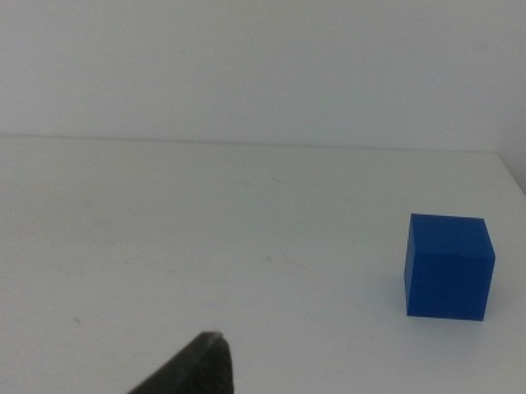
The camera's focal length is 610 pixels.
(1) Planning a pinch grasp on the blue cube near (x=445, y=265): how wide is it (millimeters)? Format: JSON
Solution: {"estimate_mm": 52}
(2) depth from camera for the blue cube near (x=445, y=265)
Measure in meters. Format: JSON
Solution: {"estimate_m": 0.370}
